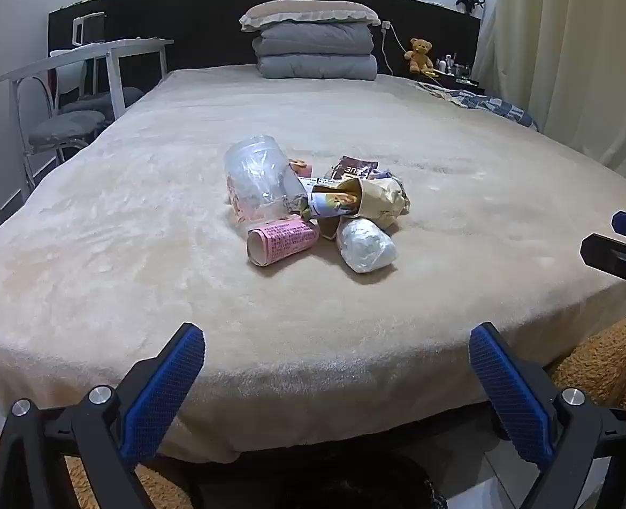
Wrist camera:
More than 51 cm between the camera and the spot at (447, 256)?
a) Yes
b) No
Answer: b
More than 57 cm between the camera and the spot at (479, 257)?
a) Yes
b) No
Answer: b
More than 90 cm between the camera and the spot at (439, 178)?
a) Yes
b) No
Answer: b
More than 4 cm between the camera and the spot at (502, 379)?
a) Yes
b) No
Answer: a
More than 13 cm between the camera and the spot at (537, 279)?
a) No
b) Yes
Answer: b
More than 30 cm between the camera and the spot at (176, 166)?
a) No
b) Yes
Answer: b
